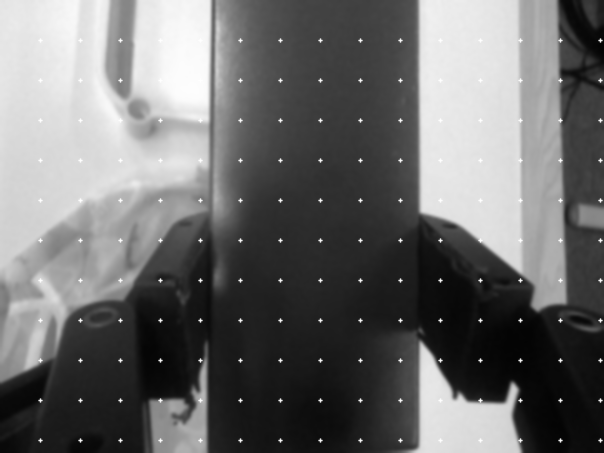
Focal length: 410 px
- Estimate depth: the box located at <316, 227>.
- 0.090 m
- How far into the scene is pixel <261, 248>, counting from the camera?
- 0.089 m
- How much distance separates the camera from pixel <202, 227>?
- 0.090 m
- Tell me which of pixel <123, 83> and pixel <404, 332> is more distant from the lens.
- Pixel <123, 83>
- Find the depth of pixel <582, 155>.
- 1.312 m
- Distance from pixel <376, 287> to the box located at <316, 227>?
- 0.019 m
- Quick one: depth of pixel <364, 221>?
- 0.091 m
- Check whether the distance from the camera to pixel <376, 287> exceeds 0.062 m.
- Yes
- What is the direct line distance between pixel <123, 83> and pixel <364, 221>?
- 0.230 m
